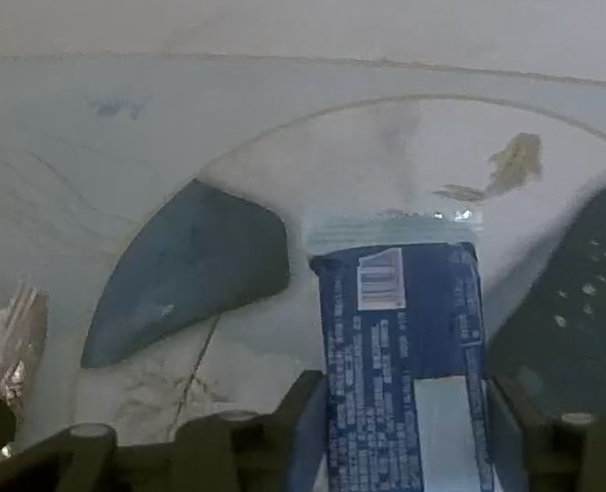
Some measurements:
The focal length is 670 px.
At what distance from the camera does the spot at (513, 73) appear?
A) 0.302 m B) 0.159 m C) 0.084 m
A) 0.302 m
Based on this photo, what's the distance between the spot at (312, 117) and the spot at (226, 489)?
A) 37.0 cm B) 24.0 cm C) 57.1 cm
B) 24.0 cm
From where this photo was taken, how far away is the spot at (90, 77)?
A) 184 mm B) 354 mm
B) 354 mm
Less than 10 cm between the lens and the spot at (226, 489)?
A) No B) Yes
B) Yes
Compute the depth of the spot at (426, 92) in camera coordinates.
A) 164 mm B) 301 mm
B) 301 mm
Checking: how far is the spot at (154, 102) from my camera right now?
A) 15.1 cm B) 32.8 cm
B) 32.8 cm
